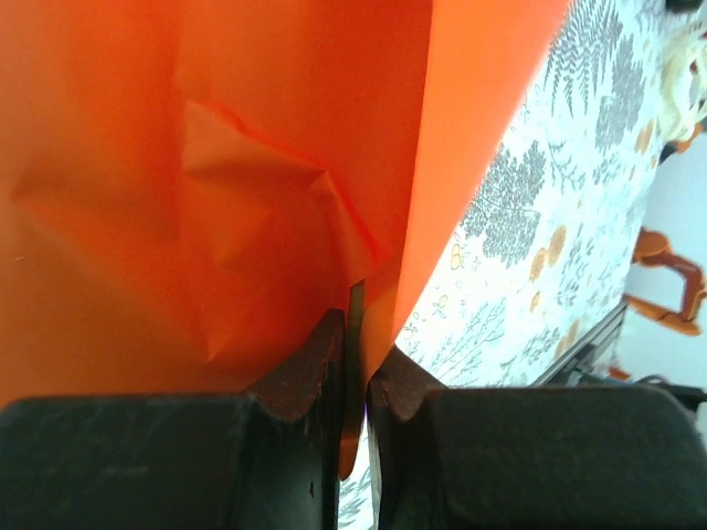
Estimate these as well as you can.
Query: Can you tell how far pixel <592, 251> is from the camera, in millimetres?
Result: Around 479 mm
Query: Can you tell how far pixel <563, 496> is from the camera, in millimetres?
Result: Around 29 mm
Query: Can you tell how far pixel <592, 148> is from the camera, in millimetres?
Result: Around 388 mm
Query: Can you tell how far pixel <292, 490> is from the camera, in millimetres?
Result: Around 53 mm
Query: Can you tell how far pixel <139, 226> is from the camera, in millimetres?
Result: Around 132 mm
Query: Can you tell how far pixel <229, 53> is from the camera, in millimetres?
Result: Around 132 mm
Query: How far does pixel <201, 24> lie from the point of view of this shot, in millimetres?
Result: Around 125 mm
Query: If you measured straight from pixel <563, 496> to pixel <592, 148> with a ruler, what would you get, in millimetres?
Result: Around 431 mm
